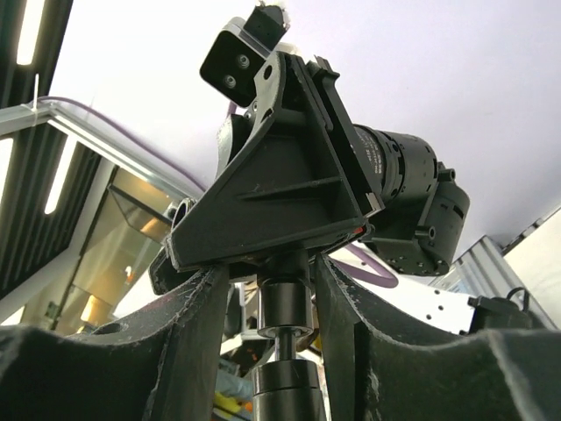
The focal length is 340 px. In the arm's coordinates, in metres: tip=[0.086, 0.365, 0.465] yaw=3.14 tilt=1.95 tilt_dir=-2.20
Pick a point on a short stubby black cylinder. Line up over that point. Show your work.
Short stubby black cylinder: at (406, 162)
Going straight down, the gripper lands at: (271, 260)
Offset right in the picture ~ 0.082 m
Offset up in the picture ~ 0.076 m
Picture right, in the arm's axes = (cos(yaw), sin(yaw)) = (cos(3.14), sin(3.14)) = (-1.000, 0.002)
Picture up, in the arm's axes = (-sin(yaw), cos(yaw)) = (-0.002, -1.000)
Move = offset right * picture right + offset up * picture up = 0.082 * (-1.000, 0.002) + 0.076 * (-0.002, -1.000) = (-0.082, -0.076) m
Goal = tip + move = (0.086, 0.365) + (-0.082, -0.076) = (0.004, 0.289) m
Length of the move = sqrt((-0.082)**2 + (-0.076)**2) = 0.112 m
Lined up to begin with (within 0.02 m)? 0.112 >= 0.02, so no
